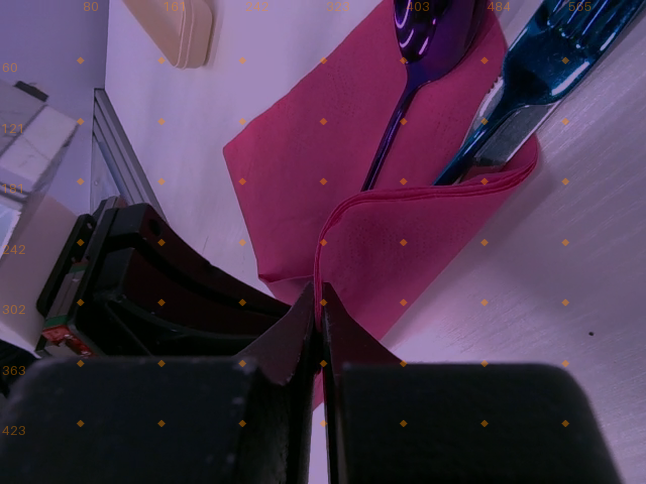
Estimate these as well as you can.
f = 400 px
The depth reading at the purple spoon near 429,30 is 13.7 cm.
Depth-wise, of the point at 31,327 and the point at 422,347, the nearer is the point at 31,327.
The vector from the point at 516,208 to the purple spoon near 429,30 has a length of 7.0 cm.
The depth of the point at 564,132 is 12.6 cm.
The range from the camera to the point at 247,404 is 3.5 cm.
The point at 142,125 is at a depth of 41.3 cm.
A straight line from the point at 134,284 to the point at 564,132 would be 15.3 cm long.
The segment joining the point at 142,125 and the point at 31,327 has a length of 33.9 cm.
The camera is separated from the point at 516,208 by 14.3 cm.
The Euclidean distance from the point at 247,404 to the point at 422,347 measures 16.7 cm.
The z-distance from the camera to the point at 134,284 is 13.8 cm.
